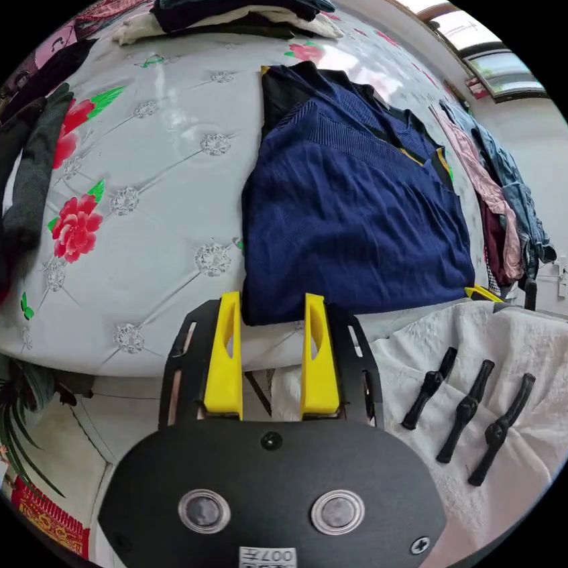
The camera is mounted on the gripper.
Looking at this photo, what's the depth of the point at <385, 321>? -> That's 28.7 centimetres.
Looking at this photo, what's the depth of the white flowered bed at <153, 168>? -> That's 17.1 centimetres.
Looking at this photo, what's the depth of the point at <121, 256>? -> That's 16.1 centimetres.
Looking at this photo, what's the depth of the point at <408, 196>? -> That's 29.2 centimetres.
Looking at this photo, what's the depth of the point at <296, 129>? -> That's 21.6 centimetres.
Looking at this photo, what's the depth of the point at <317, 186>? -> That's 22.3 centimetres.
